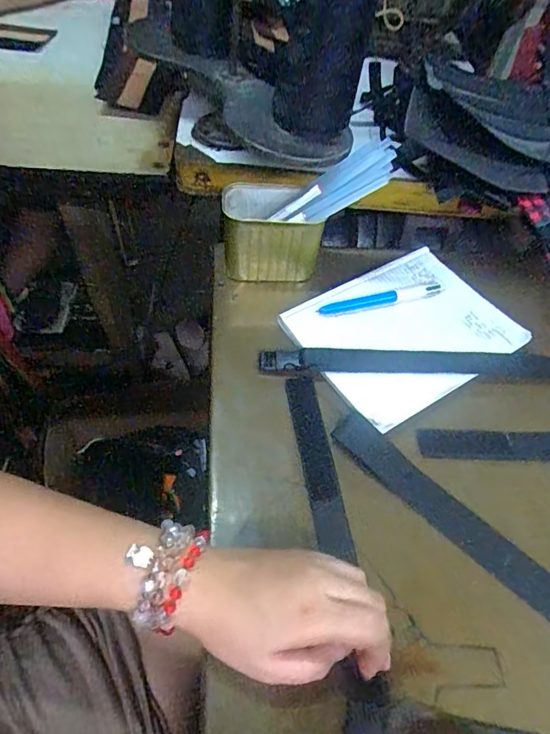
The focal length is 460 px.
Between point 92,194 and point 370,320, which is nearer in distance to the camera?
point 370,320

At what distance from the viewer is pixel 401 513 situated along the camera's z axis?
0.354m

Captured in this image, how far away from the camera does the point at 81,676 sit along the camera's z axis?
38.4 centimetres

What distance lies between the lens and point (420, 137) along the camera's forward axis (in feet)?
1.556

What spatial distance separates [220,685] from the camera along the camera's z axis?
28.4 centimetres

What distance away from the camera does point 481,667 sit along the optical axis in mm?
301

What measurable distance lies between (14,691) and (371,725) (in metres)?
0.273

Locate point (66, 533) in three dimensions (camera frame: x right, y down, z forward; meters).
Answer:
(-0.128, 0.102, 0.283)

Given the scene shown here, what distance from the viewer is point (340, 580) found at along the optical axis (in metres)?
0.281

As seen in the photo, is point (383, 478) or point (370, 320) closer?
point (383, 478)

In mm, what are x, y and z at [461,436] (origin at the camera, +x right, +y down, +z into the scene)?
(160, 60, 396)

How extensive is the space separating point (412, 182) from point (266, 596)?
0.423 m

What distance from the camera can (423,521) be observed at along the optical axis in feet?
1.157

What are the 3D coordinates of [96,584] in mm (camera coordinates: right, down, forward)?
(-105, 128, 273)

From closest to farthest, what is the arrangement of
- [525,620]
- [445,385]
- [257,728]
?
[257,728] → [525,620] → [445,385]

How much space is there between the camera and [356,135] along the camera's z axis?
507 mm

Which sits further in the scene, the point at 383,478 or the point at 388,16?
the point at 388,16

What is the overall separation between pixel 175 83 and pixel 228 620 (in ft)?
1.658

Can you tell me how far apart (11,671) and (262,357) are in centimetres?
31.9

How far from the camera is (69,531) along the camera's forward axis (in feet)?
0.932

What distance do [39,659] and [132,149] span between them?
20.54 inches

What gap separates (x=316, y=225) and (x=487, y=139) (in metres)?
0.202

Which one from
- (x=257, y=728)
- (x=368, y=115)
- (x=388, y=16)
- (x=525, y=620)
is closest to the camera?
(x=257, y=728)
